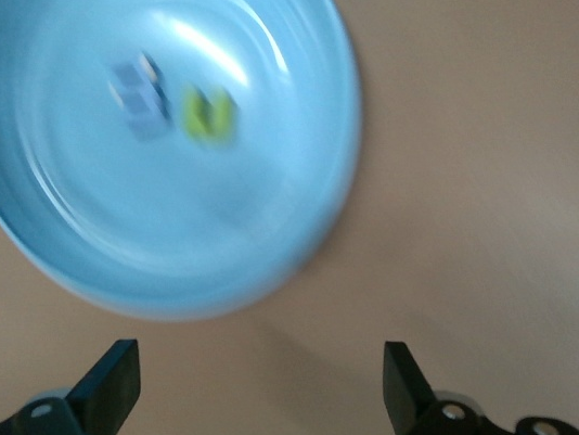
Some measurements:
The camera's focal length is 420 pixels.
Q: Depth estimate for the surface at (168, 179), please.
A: It's about 22.1 cm away.
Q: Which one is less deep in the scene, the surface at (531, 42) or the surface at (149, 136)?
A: I'd say the surface at (531, 42).
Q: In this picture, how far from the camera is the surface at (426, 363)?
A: About 22.7 cm from the camera.
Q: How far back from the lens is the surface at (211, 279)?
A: Around 21.7 cm.
